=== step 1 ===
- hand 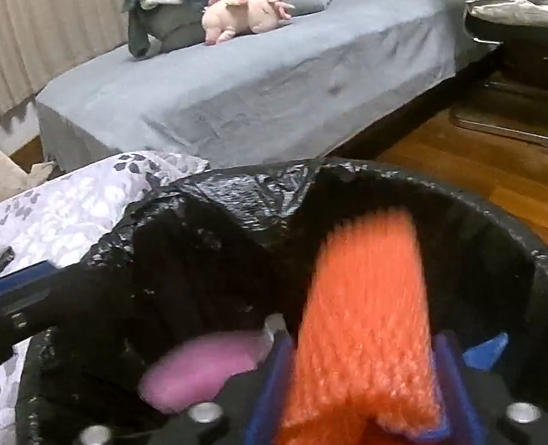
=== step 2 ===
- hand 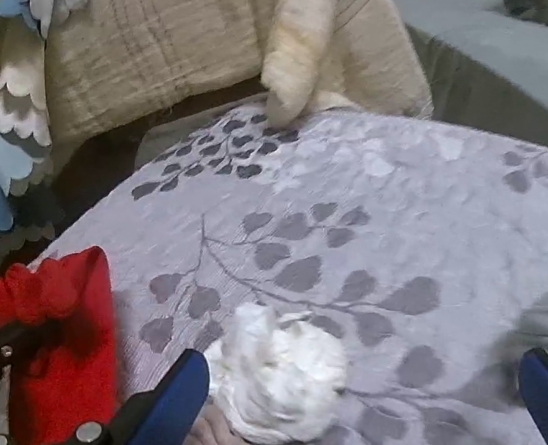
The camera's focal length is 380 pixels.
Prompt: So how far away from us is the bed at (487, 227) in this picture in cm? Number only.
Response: 20.1

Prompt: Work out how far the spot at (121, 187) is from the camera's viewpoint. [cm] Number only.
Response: 36.5

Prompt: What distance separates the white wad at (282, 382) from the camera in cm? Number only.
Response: 12.7

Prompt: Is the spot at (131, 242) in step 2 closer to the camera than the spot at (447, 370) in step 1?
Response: No.

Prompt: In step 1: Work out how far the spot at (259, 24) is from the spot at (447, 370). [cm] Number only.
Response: 124.8

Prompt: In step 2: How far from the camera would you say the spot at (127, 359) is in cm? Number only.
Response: 19.6

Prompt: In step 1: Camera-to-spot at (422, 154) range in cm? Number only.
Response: 119.7

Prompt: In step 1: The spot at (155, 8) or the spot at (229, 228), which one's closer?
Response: spot at (229, 228)

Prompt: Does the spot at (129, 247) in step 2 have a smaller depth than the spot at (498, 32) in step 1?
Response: Yes.

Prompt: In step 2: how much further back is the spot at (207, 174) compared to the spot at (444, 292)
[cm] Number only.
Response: 15.7

